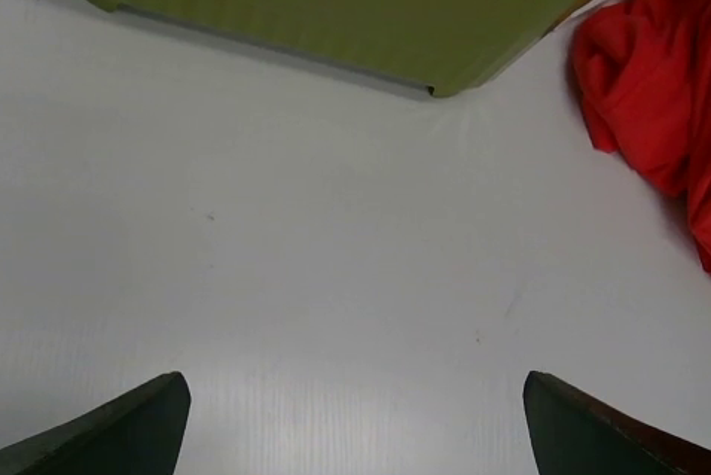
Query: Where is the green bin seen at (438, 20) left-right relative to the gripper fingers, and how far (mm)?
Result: 49mm right
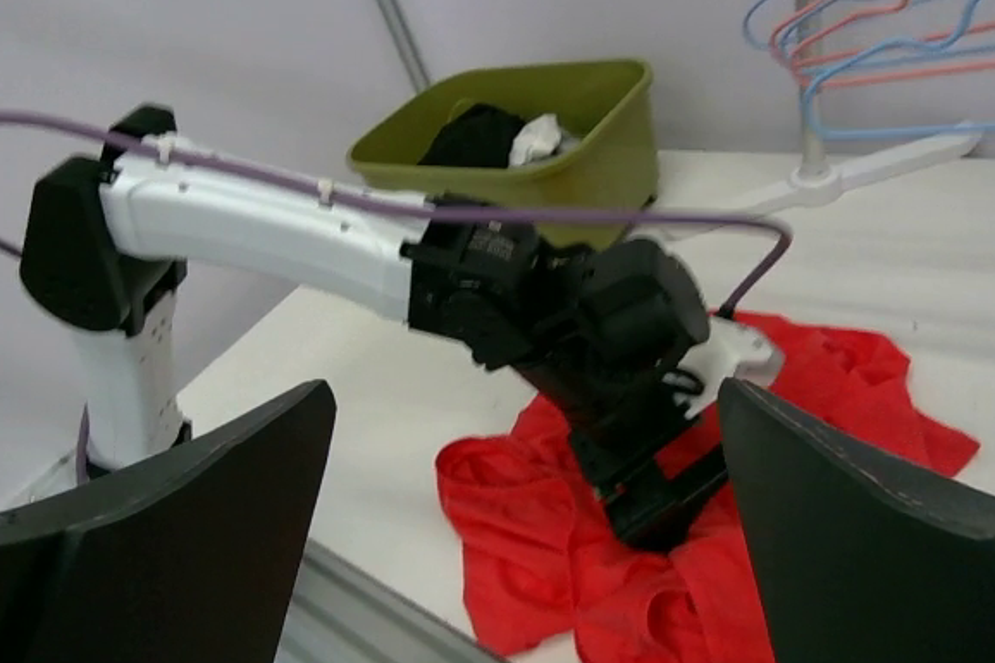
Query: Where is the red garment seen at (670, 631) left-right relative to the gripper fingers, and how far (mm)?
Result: 94mm right
